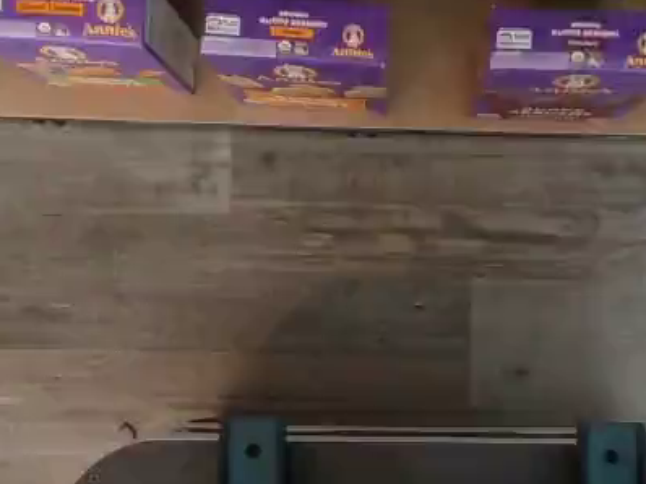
the spot at (x=466, y=182) distance from viewpoint - 100.1cm.
the spot at (x=185, y=259) observed depth - 101.9cm.
Euclidean distance the spot at (x=8, y=309) to the spot at (x=185, y=259) - 19.1cm.
the spot at (x=5, y=221) ↔ the spot at (x=417, y=315) distance - 43.8cm.
